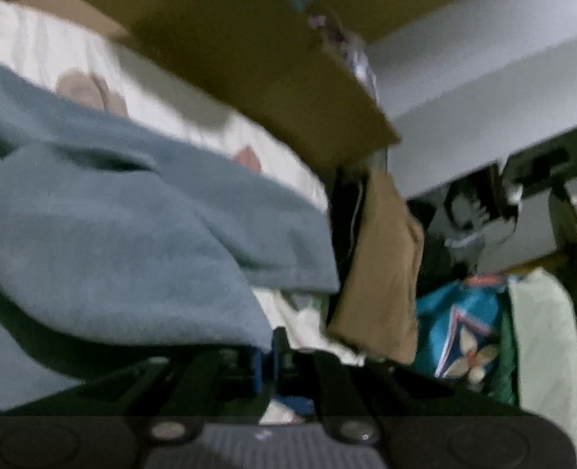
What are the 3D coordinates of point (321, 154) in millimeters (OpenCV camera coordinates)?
(71, -171, 668)

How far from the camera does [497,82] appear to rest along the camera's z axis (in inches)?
19.52

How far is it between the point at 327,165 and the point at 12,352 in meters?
0.652

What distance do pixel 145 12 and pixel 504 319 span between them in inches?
35.73

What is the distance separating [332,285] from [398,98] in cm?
40.5

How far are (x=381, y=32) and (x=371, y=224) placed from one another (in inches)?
23.36

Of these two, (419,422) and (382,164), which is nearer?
(419,422)

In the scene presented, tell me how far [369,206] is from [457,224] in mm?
665

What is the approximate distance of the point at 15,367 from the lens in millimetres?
159

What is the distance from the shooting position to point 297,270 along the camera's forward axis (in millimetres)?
417

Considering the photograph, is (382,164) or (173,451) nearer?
(173,451)

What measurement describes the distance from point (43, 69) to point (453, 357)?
2.764 ft

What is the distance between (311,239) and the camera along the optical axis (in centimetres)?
43.2

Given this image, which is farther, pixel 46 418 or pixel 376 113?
pixel 376 113

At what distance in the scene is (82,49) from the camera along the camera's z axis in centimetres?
31.3

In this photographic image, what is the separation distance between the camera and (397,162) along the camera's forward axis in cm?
70.9

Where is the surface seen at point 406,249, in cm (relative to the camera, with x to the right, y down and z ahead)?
(25.4, 2.9, 65.2)

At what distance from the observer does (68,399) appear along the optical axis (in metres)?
0.058

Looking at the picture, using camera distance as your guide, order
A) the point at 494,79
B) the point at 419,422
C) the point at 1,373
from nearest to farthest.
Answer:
the point at 419,422
the point at 1,373
the point at 494,79

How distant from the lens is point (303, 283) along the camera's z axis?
16.60 inches

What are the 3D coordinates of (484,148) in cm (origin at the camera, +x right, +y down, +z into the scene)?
(47.6, -21.6, 65.1)

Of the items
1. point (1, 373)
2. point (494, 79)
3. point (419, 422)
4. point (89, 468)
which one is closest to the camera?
point (89, 468)

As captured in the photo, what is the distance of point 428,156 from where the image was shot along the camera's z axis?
2.257 feet
